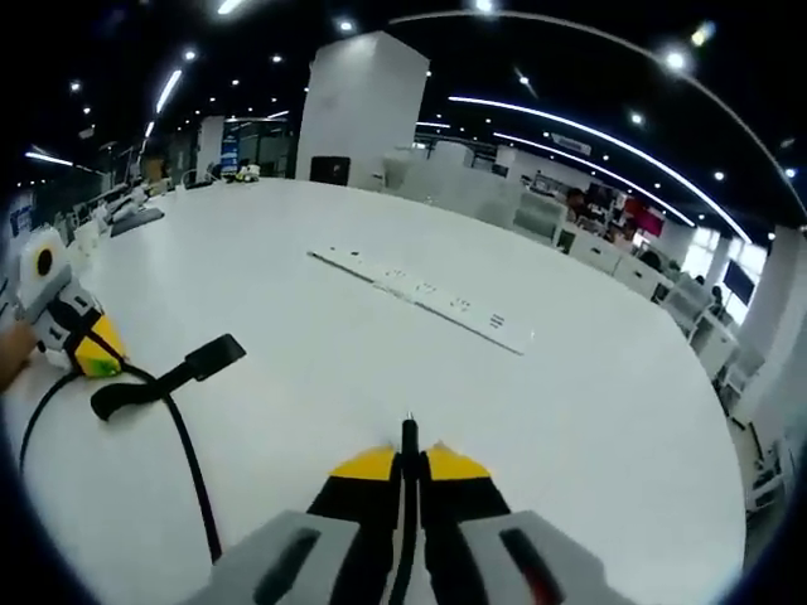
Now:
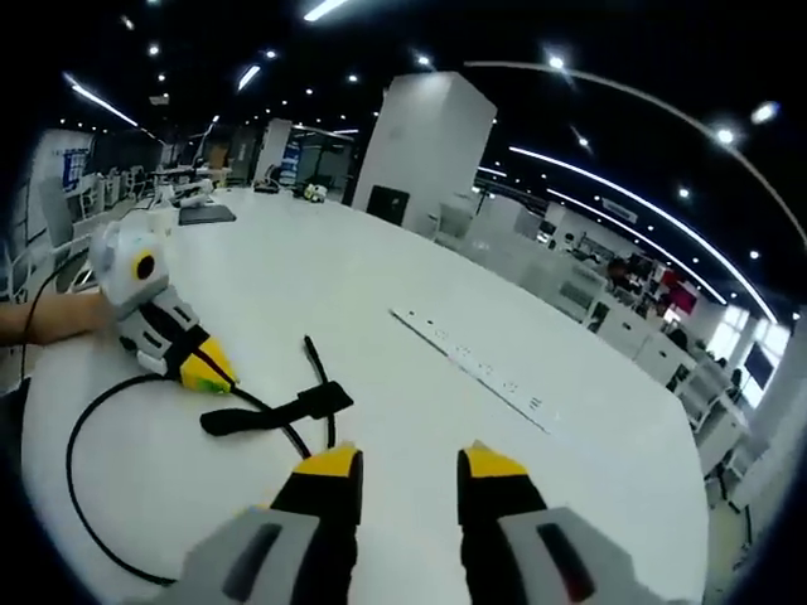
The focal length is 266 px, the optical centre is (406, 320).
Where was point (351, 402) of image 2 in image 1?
[243, 353]
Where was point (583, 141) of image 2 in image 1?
[523, 80]
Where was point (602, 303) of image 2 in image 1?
[566, 230]
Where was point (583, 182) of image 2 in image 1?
[529, 120]
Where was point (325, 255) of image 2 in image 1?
[247, 220]
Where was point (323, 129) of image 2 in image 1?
[257, 116]
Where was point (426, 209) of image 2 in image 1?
[370, 170]
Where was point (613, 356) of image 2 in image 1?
[587, 272]
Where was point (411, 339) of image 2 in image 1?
[329, 274]
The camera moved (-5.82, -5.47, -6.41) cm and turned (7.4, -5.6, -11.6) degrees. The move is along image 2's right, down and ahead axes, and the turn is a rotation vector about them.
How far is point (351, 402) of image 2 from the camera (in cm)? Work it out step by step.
Match in image 1: (243, 353)
Lens distortion: too large to triangulate
Depth by eye ≈ 24.3 cm
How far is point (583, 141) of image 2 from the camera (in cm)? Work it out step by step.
Match in image 1: (523, 80)
Lens distortion: too large to triangulate
Depth by eye ≈ 262.7 cm
